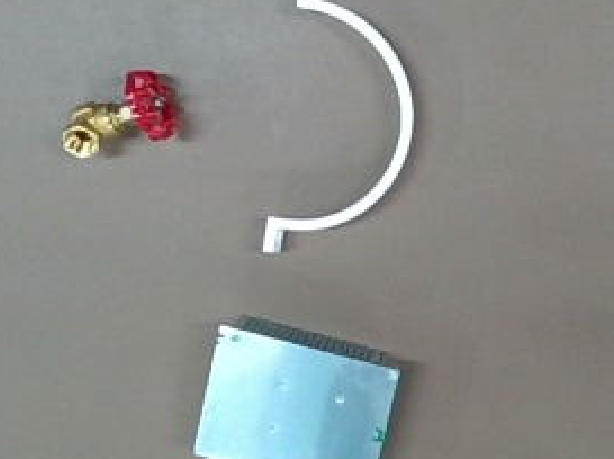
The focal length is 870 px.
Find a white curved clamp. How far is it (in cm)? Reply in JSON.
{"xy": [311, 1], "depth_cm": 59.8}
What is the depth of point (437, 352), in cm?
64.2
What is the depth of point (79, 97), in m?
0.632
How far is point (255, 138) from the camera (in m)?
0.630
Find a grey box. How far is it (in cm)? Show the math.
Pixel: (295, 401)
Opposite edges: (210, 382), (387, 427)
Apparent size = √((387 - 210)² + (427 - 382)²) = 183 px
Real size ≈ 12.9 cm
Depth = focal length × real size / apparent size = 870 × 12.9 / 183 = 61.3 cm
